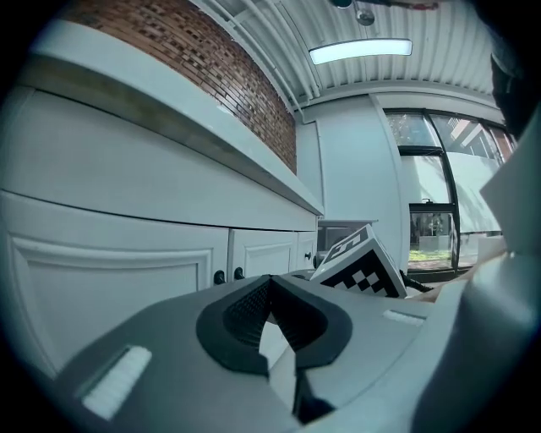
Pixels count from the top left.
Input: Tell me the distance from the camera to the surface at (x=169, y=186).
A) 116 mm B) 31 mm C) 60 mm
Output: A
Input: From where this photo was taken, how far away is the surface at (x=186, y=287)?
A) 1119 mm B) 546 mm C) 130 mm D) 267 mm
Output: C
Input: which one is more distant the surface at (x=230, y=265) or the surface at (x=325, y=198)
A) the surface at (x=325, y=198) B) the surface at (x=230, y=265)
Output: A
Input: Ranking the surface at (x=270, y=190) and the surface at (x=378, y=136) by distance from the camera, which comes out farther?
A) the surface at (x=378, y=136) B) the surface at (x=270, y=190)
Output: A
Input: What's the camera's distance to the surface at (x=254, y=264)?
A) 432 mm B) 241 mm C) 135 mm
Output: B
